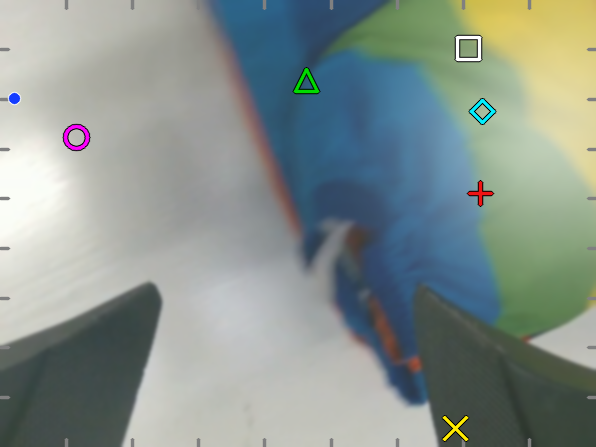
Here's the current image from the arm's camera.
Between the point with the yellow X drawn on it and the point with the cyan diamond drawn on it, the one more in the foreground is the point with the yellow X drawn on it.
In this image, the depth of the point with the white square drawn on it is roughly 8.6 inches.
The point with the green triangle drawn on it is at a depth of 8.1 inches.
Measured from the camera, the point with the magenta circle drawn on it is 8.6 inches away.
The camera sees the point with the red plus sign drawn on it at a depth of 9.2 inches.
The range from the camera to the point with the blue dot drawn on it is 8.1 inches.
